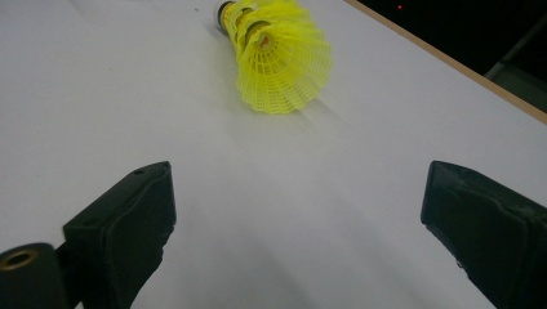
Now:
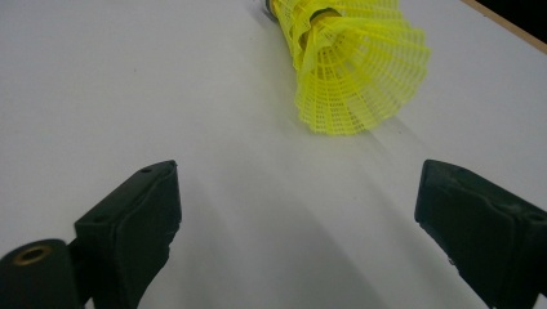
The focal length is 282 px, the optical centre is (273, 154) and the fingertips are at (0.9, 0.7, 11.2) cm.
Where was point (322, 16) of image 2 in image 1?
[258, 27]
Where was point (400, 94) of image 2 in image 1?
[318, 81]
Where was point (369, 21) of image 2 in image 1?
[289, 27]
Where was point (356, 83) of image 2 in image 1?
[288, 76]
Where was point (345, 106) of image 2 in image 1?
[280, 93]
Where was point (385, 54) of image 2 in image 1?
[305, 53]
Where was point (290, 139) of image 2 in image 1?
[238, 118]
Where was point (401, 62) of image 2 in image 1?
[316, 56]
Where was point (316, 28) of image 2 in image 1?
[253, 34]
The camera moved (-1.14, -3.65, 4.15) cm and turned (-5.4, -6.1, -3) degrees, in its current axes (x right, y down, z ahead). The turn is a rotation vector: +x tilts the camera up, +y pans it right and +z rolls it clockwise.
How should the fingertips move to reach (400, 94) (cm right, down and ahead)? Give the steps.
In image 1: (318, 81)
Lens distortion: small
Without the rotation = (318, 81) rotated by (5.4, 6.1, 3) degrees = (356, 53)
Disparity in x = 356 - 400 = -44 px
Pixels from centre = 356 - 273 = 83 px
Depth = (focal length · move right - pixels from centre · move ahead) / disparity = (282 · (-1.14) - 83 · 4.15) / (-44) = (-321.48 - 344.45) / (-44) = -665.93 / (-44) = 15.1 cm
Right of the camera = (x - centre x) · depth / focal length = (400 - 273) · 15.1 / 282 = 6.8 cm
Down from the camera = (y - centre y) · depth / focal length = (94 - 154) · 15.1 / 282 = -3.2 cm
Offset = (right, down, depth) - fingertips = (6.8, -3.2, 15.1) - (0.9, 0.7, 11.2) = (5.9, -3.9, 3.9) cm
Between the fingers? no
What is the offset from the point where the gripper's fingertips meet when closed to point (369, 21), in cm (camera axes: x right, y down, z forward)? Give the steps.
In image 1: (289, 27)
Lens distortion: small
Without the rotation = (289, 27) rotated by (5.4, 6.1, 3) degrees = (329, -7)
Disparity in x = 329 - 369 = -40 px
Pixels from centre = 329 - 273 = 56 px
Depth = (focal length · move right - pixels from centre · move ahead) / disparity = (282 · (-1.14) - 56 · 4.15) / (-40) = (-321.48 - 232.4) / (-40) = -553.88 / (-40) = 13.8 cm
Right of the camera = (x - centre x) · depth / focal length = (369 - 273) · 13.8 / 282 = 4.7 cm
Down from the camera = (y - centre y) · depth / focal length = (21 - 154) · 13.8 / 282 = -6.5 cm
Offset = (right, down, depth) - fingertips = (4.7, -6.5, 13.8) - (0.9, 0.7, 11.2) = (3.8, -7.2, 2.6) cm
Between the fingers? no
